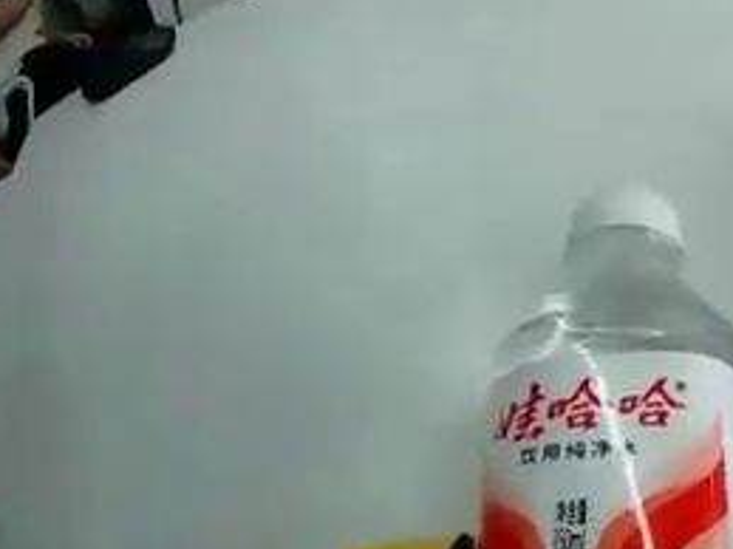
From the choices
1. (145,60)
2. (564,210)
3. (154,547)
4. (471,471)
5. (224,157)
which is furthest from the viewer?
(145,60)

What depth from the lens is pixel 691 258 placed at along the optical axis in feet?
0.595

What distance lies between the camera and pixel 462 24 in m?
0.356

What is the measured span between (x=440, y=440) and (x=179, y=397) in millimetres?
108

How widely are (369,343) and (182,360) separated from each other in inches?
3.30

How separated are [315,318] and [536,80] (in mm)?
165

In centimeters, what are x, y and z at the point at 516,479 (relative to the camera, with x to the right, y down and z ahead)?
(2.4, 3.5, 9.6)

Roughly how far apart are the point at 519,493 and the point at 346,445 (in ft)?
0.320

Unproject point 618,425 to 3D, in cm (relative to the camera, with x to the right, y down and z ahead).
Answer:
(4.0, 2.6, 9.0)

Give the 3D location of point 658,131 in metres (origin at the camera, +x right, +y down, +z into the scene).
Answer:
(0.123, -0.063, 0.231)

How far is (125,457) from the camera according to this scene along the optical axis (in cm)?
21.5

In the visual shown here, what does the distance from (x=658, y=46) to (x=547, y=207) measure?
13.8cm

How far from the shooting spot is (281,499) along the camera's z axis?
0.591 ft

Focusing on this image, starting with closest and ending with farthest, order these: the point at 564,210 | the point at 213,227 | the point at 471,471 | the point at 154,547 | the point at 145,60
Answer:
the point at 471,471 → the point at 154,547 → the point at 564,210 → the point at 213,227 → the point at 145,60

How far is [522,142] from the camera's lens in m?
0.253

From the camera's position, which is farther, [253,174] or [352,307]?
[253,174]

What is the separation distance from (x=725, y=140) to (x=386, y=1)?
0.293m

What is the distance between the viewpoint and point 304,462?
186mm

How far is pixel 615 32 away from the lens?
299mm

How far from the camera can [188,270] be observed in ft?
0.898

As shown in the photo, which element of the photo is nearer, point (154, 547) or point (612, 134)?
point (154, 547)

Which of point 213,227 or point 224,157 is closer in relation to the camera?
point 213,227

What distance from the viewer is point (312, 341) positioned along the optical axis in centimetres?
21.8
